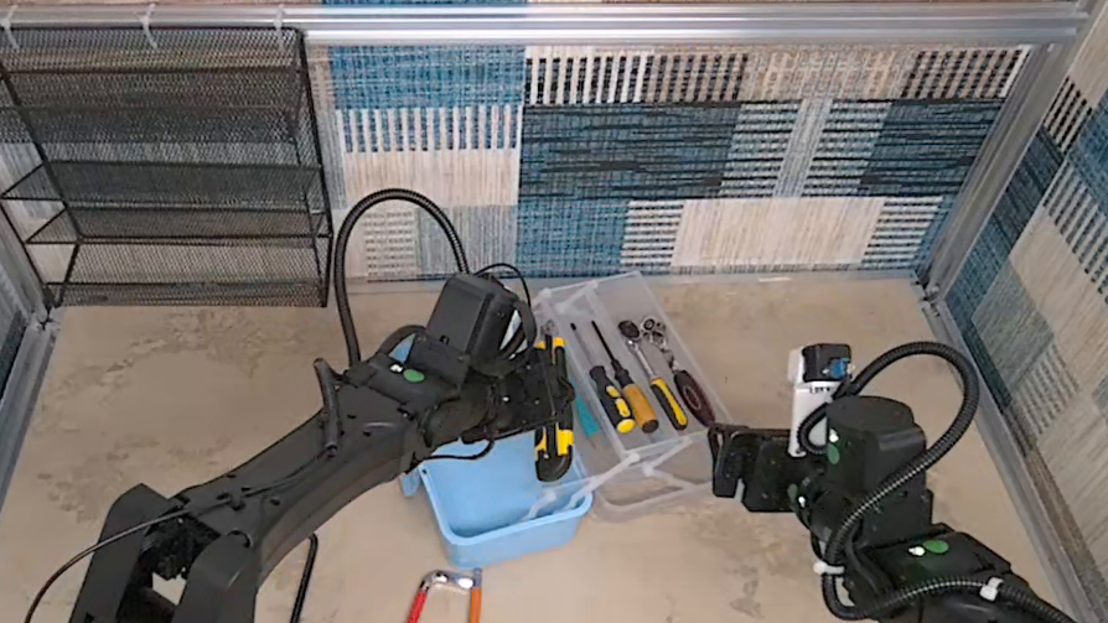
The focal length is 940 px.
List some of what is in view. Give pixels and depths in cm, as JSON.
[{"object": "black mesh shelf rack", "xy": [135, 167], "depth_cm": 112.5}]
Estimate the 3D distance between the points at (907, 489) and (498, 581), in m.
0.431
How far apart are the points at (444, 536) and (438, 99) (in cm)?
49.6
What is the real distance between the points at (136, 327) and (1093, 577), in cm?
113.9
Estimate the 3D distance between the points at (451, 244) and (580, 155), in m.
0.376
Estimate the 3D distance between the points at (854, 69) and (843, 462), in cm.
57.9
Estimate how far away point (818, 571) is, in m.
0.660
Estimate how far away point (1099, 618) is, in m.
0.981
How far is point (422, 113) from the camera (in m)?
1.085
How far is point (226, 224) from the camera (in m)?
1.188
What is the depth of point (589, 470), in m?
0.964
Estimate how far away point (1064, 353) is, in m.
1.034
